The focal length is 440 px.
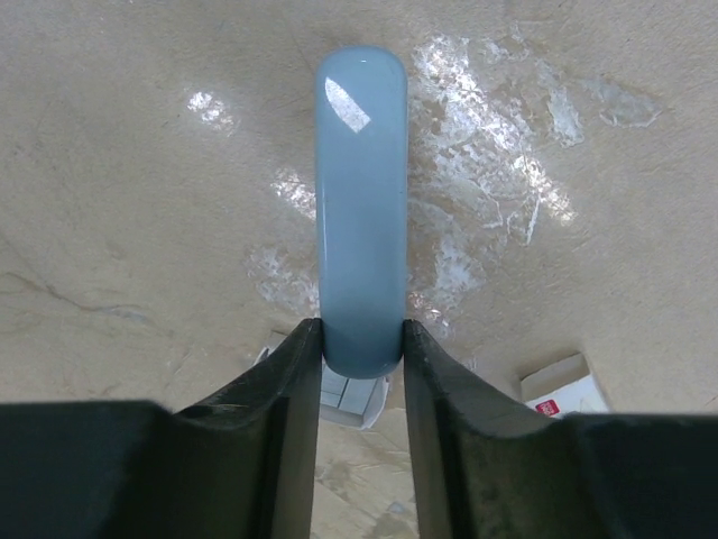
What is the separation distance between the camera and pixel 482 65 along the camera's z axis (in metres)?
0.156

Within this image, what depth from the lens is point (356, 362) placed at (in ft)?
0.463

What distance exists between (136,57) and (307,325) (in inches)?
4.62

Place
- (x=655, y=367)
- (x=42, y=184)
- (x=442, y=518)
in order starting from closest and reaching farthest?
(x=442, y=518), (x=42, y=184), (x=655, y=367)

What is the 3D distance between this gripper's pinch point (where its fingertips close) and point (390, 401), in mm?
80

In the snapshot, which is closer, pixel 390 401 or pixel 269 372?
pixel 269 372

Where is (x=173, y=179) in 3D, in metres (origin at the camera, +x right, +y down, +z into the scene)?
(-0.078, -0.039, 0.176)

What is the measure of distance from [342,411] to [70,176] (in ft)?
0.507

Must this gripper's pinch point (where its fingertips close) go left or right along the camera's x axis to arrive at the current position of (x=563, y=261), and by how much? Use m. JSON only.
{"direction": "right", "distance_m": 0.083}

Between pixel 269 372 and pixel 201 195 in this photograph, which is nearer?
pixel 269 372

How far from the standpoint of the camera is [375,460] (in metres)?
0.232

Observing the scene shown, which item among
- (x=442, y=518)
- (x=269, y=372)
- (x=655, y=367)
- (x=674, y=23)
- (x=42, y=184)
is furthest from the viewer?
(x=655, y=367)

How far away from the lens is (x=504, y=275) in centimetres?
18.7

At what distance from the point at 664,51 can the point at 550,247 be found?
7.8 cm

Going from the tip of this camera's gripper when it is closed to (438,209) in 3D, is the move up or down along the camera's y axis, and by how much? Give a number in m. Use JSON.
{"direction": "up", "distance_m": 0.045}

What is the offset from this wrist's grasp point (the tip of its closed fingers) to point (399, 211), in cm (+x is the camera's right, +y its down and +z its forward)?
(1.1, -3.7, -2.0)

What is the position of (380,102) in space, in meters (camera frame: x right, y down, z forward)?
(0.004, -0.048, 0.122)

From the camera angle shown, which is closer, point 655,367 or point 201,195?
point 201,195

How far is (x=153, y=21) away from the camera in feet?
0.505

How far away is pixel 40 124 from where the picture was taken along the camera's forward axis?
169 mm

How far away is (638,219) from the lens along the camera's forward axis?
0.176m

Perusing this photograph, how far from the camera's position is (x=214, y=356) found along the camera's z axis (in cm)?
20.9

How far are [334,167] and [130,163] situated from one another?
9.9 cm

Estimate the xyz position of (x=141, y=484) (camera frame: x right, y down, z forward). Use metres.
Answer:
(-0.017, 0.016, 0.033)

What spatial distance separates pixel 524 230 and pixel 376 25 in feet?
0.314

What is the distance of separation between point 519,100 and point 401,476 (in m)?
0.191

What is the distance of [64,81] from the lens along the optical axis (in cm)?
16.3
